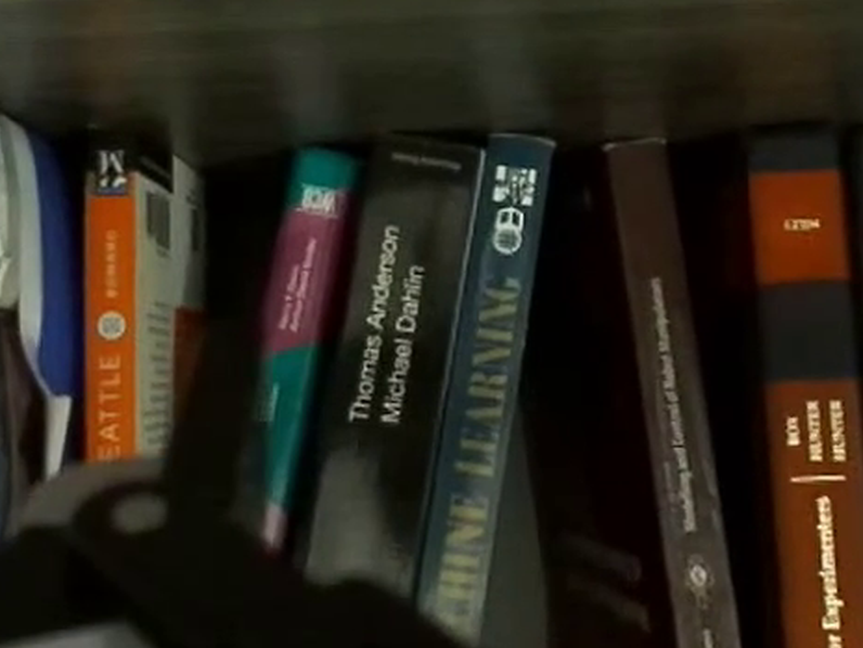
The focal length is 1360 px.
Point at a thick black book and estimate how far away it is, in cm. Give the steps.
Pixel: (386, 374)
Opposite edges: (335, 354), (447, 373)
Span in pixels = sqrt((447 - 335)**2 + (373 - 354)**2) = 114 px
Physical span ~ 3.5 cm
Depth = focal length * physical span / span in pixels = 1360 * 3.5 / 114 = 41.8 cm
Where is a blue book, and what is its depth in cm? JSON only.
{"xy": [511, 207], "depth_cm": 43.0}
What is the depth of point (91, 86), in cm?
33.7
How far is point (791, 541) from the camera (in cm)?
42.7
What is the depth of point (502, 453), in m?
0.420
